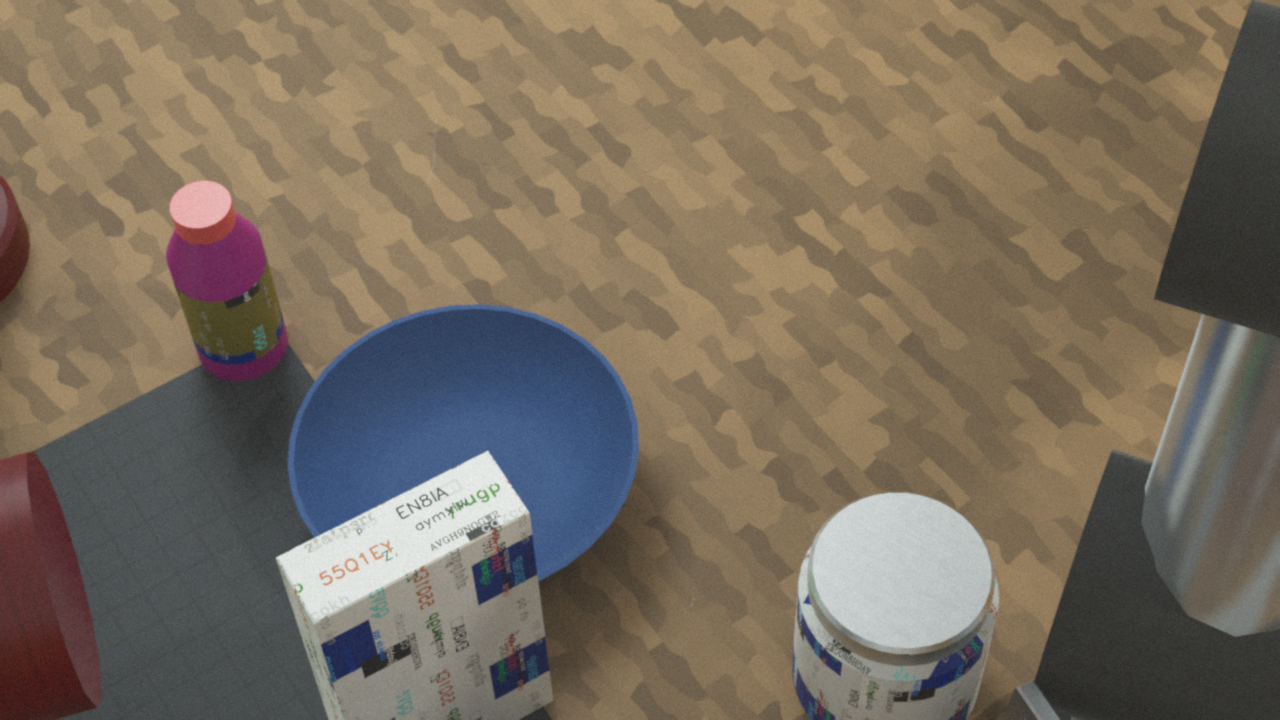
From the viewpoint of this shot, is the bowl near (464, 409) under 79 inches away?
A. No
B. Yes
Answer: B. Yes
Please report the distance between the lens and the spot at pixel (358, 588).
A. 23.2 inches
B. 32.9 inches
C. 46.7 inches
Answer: B. 32.9 inches
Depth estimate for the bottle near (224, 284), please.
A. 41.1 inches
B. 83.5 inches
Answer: A. 41.1 inches
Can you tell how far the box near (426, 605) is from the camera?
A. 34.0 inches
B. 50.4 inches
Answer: A. 34.0 inches
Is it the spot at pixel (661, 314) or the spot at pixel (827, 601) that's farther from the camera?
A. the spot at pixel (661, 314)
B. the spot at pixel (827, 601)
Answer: A. the spot at pixel (661, 314)
